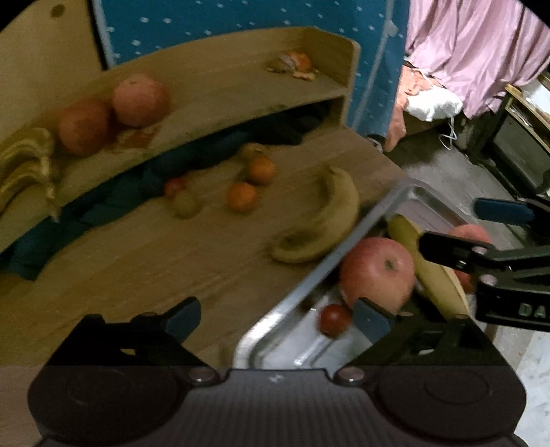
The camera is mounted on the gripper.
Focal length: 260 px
**What depth would a depth sensor at the camera report for pixel (228,229), in inches? Leave out the unit.**
10.0

**What depth would a depth sensor at the camera report for pixel (492,270), in inches? Leave out the unit.**
3.4

**What depth would a depth sensor at the camera report for pixel (247,390), in inches? Leave out the unit.**
2.1

**What depth would a depth sensor at the camera report for pixel (396,77), in inches? Leave out the unit.**
15.1

**What depth would a depth sensor at the camera report for pixel (445,163), in inches? Leave out the unit.**
57.2

